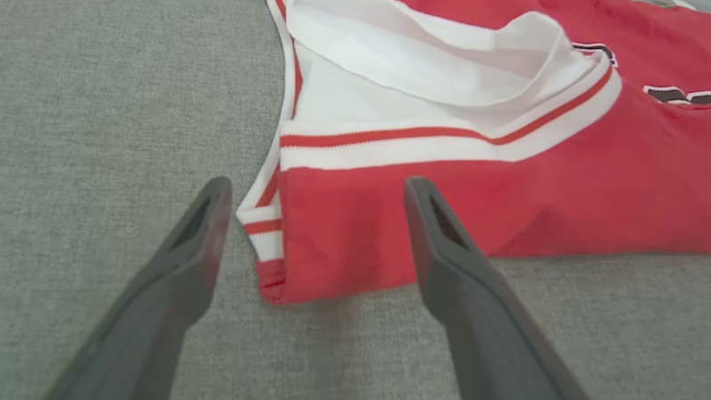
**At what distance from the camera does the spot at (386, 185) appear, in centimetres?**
It's 13.1cm away.

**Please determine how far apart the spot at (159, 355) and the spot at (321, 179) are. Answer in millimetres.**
Roughly 67mm in a straight line.

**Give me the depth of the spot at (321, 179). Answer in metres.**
Roughly 0.125m.

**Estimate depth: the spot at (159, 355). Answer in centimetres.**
Roughly 6.9cm.

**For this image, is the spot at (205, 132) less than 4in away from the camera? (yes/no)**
no

